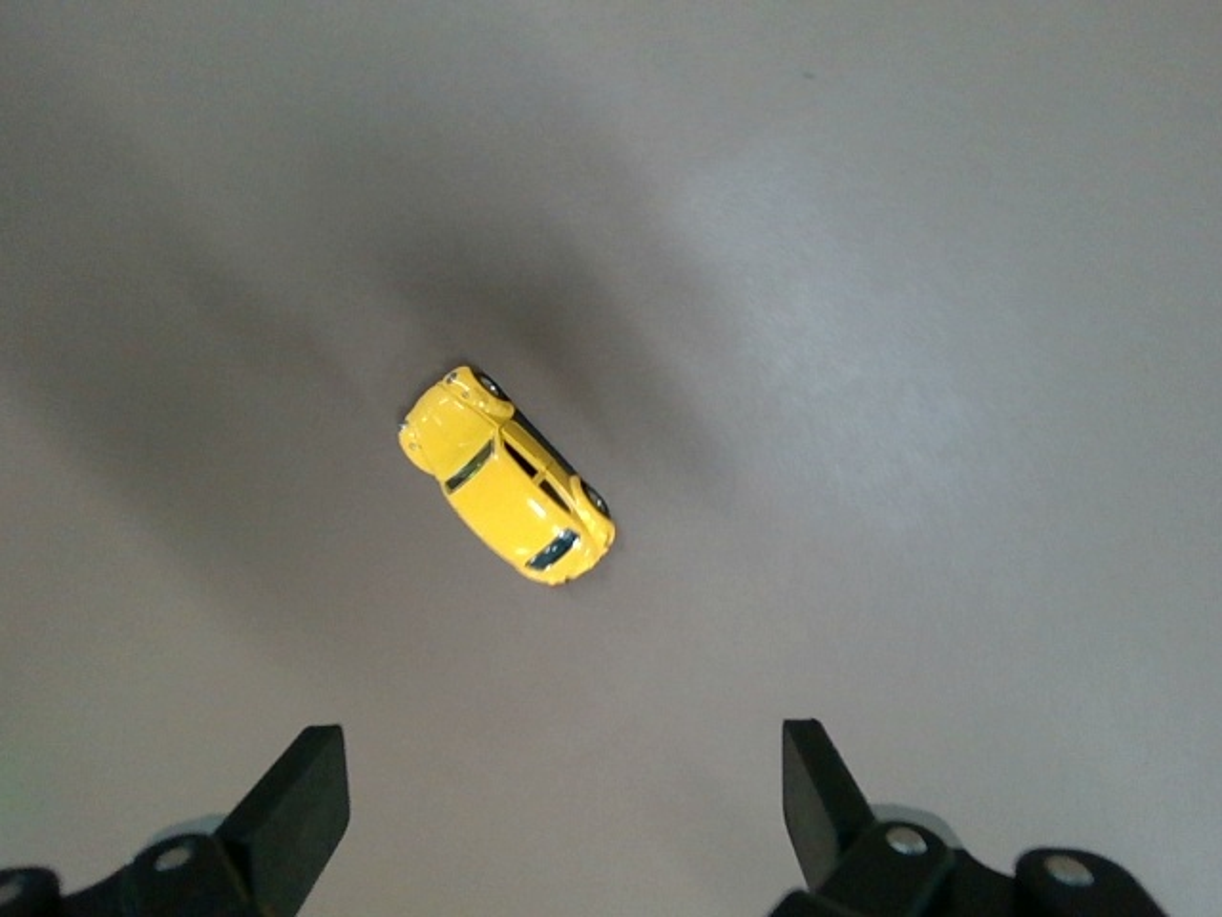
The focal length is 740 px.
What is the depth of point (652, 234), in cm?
29.8
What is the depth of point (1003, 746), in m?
0.33
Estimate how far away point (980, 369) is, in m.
0.30
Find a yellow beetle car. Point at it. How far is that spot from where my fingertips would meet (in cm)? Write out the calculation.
Where the fingertips would meet: at (567, 730), depth ≈ 16.4 cm
Yellow beetle car: at (506, 482), depth ≈ 29.4 cm
Forward = object depth - fingertip depth = 29.4 - 16.4 = 13.0 cm
Right of the fingertips ≈ -3.2 cm
Down from the fingertips ≈ -5.1 cm
Total distance = sqrt(forward^2 + right^2 + down^2) = sqrt(13.0^2 + (-3.2)^2 + (-5.1)^2) = 14.3 cm
